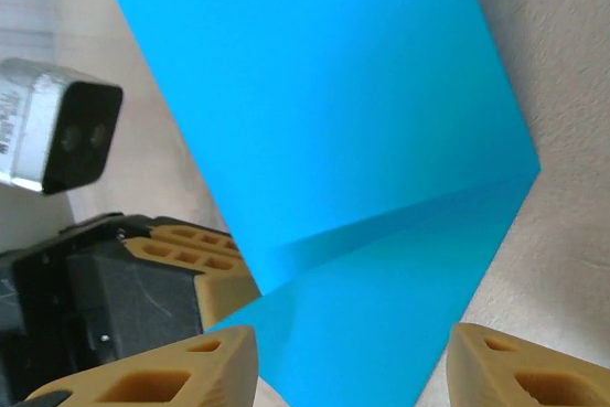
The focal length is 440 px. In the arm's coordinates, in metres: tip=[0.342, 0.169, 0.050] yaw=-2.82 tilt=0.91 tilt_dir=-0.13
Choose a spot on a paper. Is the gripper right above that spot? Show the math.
Paper: at (322, 57)
Going straight down, the gripper lands at: (433, 311)
Error right in the image ≈ -0.018 m
Error up in the image ≈ 0.063 m
Image right, in the arm's axes = (cos(yaw), sin(yaw)) = (cos(-2.82), sin(-2.82)) = (-0.949, -0.316)
Image up, in the arm's axes = (-sin(yaw), cos(yaw)) = (0.316, -0.949)
Move = error right × image right + error up × image up = -0.018 × (-0.949, -0.316) + 0.063 × (0.316, -0.949) = (0.037, -0.054) m
Goal = tip + move = (0.342, 0.169) + (0.037, -0.054) = (0.379, 0.115) m
Distance to move = √(0.037² + (-0.054)²) = 0.065 m
Lined up (within 0.02 m)? 0.065 ≥ 0.02, so no
